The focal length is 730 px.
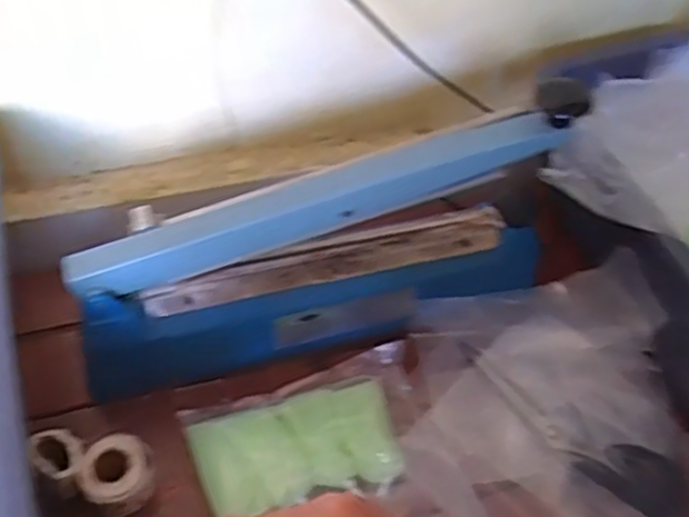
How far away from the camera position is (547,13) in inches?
28.72

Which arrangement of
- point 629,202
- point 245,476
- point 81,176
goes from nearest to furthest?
point 245,476 < point 629,202 < point 81,176

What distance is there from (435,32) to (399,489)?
16.60 inches

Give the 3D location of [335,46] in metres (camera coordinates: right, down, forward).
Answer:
(-0.009, -0.206, 0.698)

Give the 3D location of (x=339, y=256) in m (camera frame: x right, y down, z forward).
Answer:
(-0.004, -0.002, 0.586)

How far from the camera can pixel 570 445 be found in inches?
22.58

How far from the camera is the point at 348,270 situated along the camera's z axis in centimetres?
59.7

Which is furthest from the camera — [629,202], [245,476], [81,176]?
[81,176]

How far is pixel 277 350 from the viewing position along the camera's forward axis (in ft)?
1.97

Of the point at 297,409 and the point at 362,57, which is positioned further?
the point at 362,57

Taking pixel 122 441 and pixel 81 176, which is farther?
pixel 81 176

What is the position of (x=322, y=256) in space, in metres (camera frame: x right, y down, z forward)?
(-0.017, -0.002, 0.587)

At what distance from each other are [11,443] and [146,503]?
147mm

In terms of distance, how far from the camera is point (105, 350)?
55.2 cm

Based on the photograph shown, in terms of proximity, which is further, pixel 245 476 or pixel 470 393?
pixel 470 393

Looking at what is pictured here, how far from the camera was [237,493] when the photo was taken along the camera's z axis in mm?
519

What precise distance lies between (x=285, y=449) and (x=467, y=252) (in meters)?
0.22

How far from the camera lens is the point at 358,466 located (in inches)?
21.39

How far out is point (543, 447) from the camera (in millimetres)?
575

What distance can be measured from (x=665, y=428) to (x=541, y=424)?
0.330 feet

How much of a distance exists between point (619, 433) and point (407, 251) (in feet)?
0.73

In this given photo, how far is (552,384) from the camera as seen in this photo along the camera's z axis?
24.07 inches

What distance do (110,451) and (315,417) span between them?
150 mm
